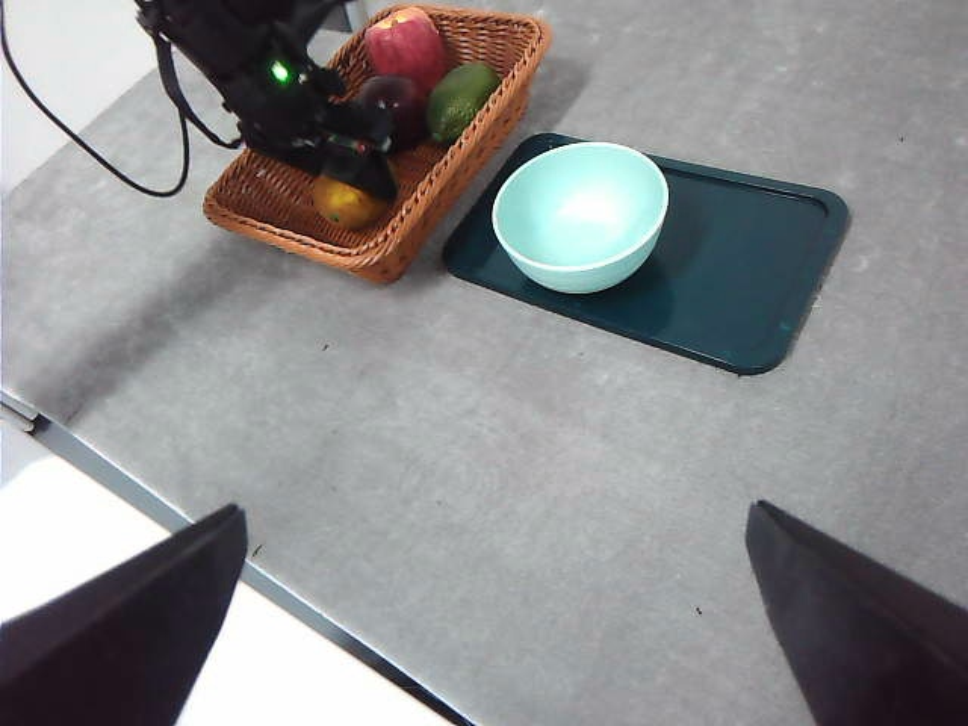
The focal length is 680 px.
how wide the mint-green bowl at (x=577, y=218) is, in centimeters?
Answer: Roughly 12 centimeters.
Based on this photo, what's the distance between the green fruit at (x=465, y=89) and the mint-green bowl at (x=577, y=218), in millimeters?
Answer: About 152 millimeters.
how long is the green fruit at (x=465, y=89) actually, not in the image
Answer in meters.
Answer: 0.07 meters or so.
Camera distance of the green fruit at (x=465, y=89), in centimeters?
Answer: That's 56 centimeters.
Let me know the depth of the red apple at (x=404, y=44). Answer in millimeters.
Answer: The depth is 591 millimeters.
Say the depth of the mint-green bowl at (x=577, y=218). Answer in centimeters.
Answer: It's about 51 centimeters away.
